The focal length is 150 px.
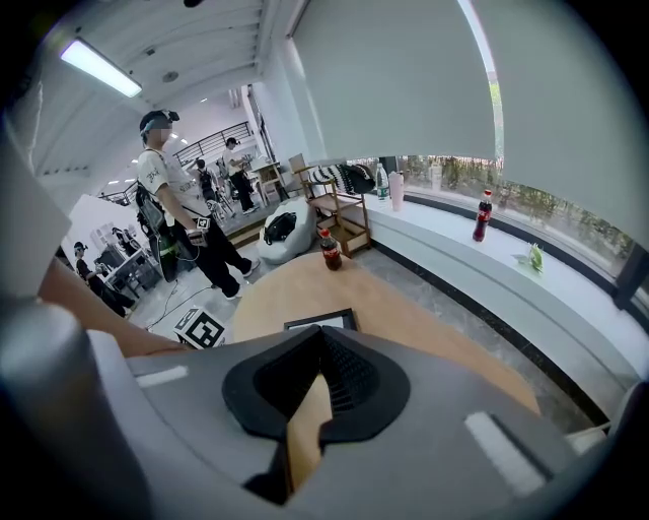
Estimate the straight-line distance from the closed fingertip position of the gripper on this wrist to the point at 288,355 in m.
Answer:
0.037

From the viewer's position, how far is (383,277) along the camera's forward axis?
109.7 centimetres

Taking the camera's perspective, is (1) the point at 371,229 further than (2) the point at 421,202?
Yes

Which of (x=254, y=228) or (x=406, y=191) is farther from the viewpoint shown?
(x=254, y=228)

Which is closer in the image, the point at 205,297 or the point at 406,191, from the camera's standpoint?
the point at 406,191

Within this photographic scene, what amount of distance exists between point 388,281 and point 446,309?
0.425m

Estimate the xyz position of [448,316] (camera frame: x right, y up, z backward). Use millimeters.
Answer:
(721, -352, -712)

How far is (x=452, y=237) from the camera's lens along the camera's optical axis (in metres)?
0.642

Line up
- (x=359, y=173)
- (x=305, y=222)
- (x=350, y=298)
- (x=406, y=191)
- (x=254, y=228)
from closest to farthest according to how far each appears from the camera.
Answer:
(x=350, y=298) < (x=359, y=173) < (x=406, y=191) < (x=305, y=222) < (x=254, y=228)

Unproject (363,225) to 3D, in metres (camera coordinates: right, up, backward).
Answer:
(0.372, 0.282, -1.417)

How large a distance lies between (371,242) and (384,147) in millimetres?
810

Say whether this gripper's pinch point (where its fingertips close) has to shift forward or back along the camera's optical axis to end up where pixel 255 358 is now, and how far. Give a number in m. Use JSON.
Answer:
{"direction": "back", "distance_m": 0.043}

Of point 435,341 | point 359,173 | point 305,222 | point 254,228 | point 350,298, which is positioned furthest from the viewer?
point 254,228

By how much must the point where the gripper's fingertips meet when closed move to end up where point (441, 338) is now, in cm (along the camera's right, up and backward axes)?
(28.1, -14.1, -17.5)

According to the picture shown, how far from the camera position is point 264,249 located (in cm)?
166.3

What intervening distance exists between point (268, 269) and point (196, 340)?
1.536 metres

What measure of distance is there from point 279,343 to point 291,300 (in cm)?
45.4

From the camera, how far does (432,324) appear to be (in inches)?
12.47

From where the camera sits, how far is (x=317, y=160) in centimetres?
112.7

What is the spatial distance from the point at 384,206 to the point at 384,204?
1.53 inches

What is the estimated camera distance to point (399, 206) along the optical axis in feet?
3.285

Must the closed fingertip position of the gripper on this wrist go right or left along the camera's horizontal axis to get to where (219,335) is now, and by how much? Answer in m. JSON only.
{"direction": "left", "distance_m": 0.180}

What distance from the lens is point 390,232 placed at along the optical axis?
1.080m

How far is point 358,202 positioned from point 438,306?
934mm

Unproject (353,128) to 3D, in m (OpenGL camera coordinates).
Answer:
(0.259, 1.136, -1.128)

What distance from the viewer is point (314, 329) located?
9.7 cm

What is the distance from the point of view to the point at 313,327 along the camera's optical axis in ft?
0.326
